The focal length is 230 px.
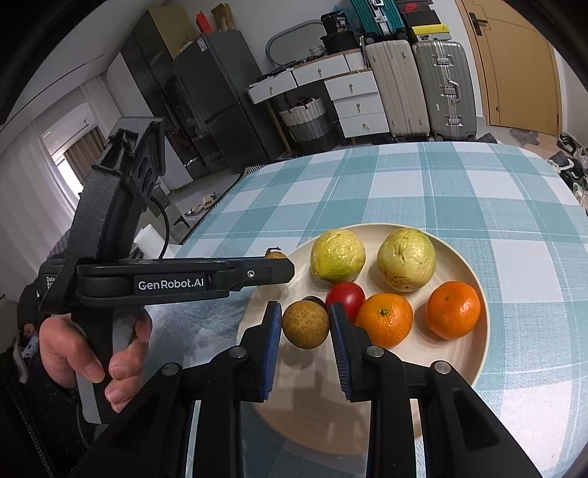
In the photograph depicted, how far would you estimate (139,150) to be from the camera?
90 millimetres

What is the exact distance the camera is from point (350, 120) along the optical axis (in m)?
1.39

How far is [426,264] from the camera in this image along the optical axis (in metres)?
0.15

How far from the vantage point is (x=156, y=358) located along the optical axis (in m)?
0.23

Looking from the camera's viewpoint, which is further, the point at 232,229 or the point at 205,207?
the point at 205,207

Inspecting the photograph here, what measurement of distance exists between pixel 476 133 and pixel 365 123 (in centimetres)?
86.6

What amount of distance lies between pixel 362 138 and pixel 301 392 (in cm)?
172.4

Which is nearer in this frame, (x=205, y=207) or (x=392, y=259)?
(x=392, y=259)

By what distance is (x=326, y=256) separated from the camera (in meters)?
0.18

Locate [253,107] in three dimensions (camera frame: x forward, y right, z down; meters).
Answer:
(1.599, -0.440, -1.252)

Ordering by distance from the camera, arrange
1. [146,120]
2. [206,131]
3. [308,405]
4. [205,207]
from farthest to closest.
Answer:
1. [206,131]
2. [205,207]
3. [308,405]
4. [146,120]

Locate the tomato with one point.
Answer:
[346,296]

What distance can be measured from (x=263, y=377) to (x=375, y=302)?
0.10 meters

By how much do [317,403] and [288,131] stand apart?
204.0cm

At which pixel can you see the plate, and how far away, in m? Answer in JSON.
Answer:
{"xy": [474, 368], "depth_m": 0.096}

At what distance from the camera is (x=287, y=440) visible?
126 mm

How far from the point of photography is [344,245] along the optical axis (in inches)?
7.14

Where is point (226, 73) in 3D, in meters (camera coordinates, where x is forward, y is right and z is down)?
(1.310, -0.640, -1.474)

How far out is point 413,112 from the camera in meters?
1.14
